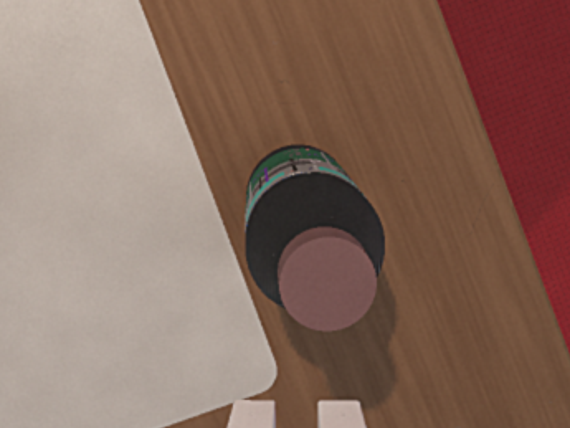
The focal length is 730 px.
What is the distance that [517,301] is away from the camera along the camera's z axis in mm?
381

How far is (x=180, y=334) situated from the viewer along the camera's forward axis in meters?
0.38

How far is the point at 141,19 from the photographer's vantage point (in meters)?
0.34

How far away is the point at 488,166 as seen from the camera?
36.5cm

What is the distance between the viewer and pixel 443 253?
374mm

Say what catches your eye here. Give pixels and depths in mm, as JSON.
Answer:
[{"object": "bottle", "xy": [313, 238], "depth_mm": 224}]

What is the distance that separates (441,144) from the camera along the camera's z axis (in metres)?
0.36

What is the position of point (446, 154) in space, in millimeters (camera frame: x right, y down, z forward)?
(81, -30, 363)

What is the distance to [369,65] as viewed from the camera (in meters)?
0.35

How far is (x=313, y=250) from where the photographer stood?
224 millimetres

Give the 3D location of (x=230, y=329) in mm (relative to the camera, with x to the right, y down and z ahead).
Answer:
(-28, 59, 377)

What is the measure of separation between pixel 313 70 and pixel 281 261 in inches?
5.78
